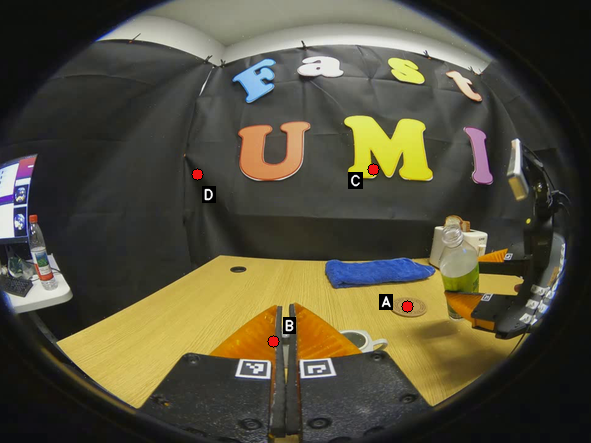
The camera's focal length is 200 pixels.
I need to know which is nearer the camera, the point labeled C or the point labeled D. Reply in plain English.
Going with the point labeled C.

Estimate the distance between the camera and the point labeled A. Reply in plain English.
That's 34.8 cm.

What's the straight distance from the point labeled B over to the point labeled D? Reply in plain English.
About 91.8 cm apart.

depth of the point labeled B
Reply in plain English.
I'd estimate 9.0 cm.

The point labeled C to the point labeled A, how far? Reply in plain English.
~55.0 cm

